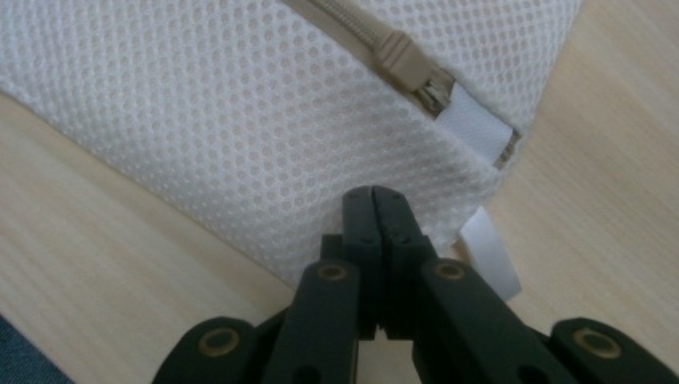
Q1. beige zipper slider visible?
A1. Yes

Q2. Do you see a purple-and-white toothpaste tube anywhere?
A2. No

